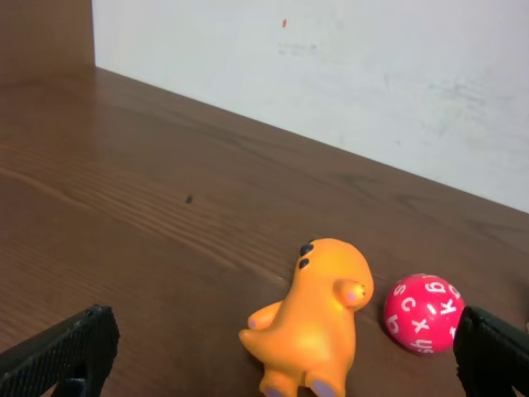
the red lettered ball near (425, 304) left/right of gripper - Right
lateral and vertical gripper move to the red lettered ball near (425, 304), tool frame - Right 11.5 cm, then down 12.7 cm
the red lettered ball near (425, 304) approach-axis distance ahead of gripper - 14.6 cm
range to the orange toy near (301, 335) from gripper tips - 13.7 cm
